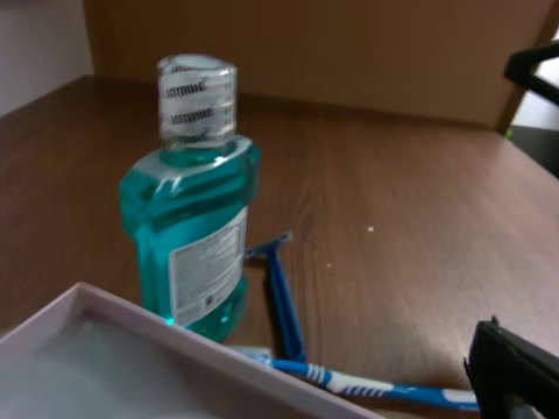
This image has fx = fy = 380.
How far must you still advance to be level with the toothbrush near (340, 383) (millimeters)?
88
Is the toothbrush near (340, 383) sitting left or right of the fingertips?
right
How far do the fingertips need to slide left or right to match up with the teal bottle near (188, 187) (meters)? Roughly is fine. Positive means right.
-0.04
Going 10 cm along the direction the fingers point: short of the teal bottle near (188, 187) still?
no
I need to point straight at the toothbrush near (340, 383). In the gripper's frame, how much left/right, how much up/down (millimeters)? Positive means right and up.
[31, -122]
